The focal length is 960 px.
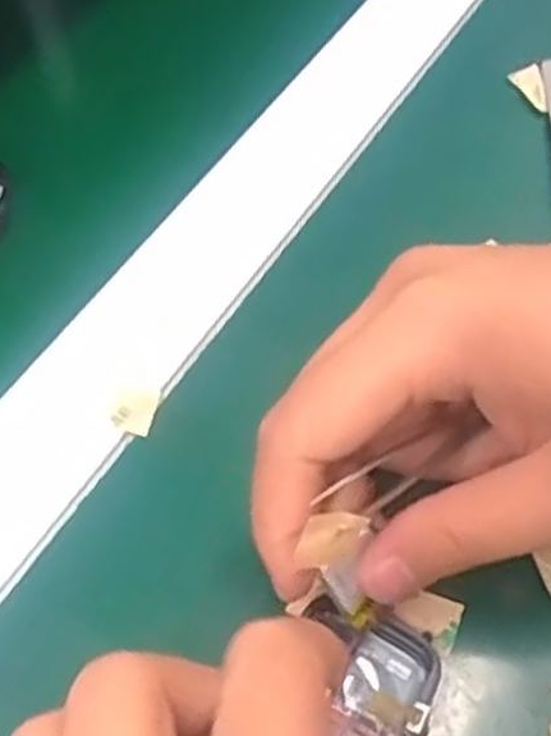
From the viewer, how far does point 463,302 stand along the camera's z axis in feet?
0.67

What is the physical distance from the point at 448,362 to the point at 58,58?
811mm

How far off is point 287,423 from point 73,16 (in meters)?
0.78

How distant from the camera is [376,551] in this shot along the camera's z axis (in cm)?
23.2

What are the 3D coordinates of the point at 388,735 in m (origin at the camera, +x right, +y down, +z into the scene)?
(0.027, 0.086, 0.230)

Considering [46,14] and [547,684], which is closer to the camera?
[547,684]

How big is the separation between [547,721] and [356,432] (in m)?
0.09

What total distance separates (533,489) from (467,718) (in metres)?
0.06

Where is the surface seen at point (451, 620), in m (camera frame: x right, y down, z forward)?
(0.046, 0.066, 0.252)

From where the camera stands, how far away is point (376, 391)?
0.688ft

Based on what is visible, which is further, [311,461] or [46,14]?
[46,14]

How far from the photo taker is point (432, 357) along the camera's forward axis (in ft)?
0.68

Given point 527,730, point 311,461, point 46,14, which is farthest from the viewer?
point 46,14

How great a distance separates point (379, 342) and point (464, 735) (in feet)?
0.33

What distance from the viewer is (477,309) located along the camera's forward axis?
0.20m

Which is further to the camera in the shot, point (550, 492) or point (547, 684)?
point (547, 684)

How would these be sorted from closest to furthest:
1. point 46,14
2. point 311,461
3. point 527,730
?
point 311,461
point 527,730
point 46,14

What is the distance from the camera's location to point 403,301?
210 mm

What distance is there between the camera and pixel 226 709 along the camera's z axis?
176mm

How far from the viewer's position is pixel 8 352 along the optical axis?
1.15m

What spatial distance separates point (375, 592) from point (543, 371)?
70 millimetres

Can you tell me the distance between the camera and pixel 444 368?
0.21 m

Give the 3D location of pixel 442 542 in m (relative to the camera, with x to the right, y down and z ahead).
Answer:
(0.039, 0.040, 0.223)
